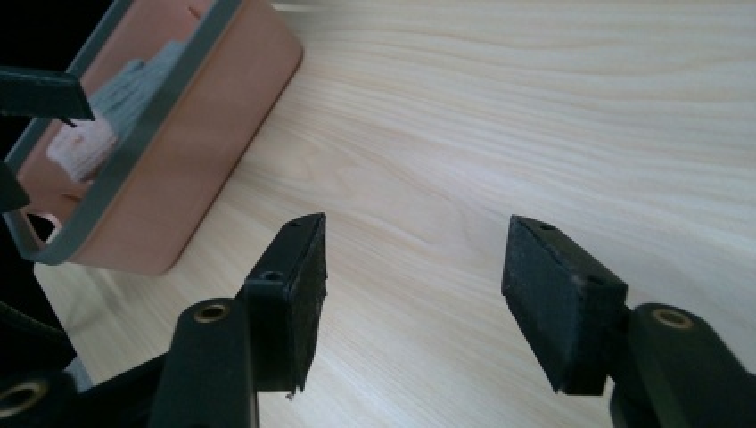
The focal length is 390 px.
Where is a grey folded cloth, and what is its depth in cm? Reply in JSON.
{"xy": [134, 84], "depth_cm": 33.4}
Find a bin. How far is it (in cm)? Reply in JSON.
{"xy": [223, 134], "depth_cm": 31.4}
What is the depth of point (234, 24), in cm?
28.4
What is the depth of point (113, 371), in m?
0.32
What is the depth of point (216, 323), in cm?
6.4
